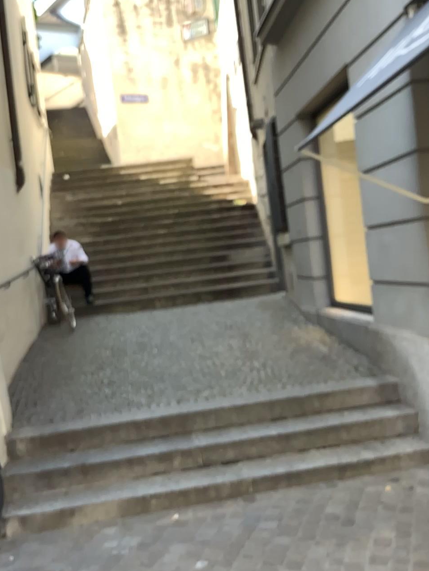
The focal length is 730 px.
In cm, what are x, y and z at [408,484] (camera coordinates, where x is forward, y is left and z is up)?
(417, -110, -113)

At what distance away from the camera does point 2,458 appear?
178 inches

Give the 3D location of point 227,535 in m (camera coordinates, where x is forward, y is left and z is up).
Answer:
(3.77, -0.07, -1.29)

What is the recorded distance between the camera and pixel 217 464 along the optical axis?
455cm

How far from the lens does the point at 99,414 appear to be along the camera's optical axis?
4837 mm

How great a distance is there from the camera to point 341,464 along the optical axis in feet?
14.7

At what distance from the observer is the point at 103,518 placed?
4.16 m

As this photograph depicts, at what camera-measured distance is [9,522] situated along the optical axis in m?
4.07

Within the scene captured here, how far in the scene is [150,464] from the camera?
14.8 ft

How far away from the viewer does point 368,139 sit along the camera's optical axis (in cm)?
461

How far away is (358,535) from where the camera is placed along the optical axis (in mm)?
3595

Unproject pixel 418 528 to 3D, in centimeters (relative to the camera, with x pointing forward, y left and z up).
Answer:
(359, -99, -118)
